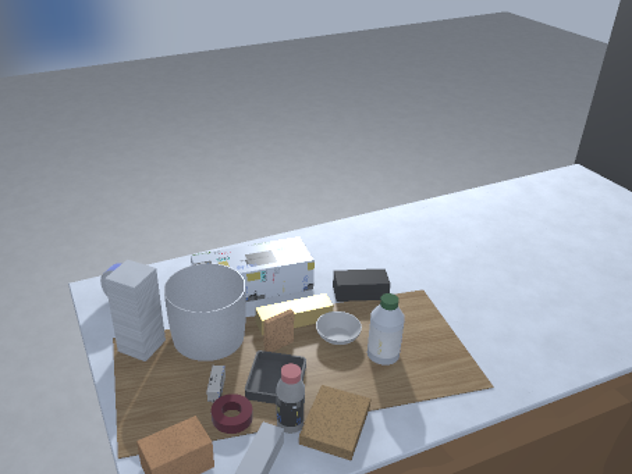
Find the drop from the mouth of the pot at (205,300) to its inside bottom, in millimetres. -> approximately 113 millimetres
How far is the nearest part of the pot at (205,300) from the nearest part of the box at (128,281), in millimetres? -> approximately 8 millimetres
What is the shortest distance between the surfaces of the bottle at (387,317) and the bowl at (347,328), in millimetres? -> approximately 18 millimetres
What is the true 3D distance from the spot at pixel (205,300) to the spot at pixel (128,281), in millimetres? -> approximately 209 millimetres
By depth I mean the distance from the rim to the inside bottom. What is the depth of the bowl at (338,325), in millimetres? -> approximately 24 millimetres
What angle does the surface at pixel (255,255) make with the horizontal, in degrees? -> approximately 0°
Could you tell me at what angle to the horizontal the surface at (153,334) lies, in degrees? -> approximately 90°
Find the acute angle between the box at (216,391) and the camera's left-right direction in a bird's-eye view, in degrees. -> approximately 89°
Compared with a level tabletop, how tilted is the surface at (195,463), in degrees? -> approximately 90°
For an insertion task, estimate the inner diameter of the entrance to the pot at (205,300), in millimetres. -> approximately 140 millimetres
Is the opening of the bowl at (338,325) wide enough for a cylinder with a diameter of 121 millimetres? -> no
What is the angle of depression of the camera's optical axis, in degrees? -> approximately 33°
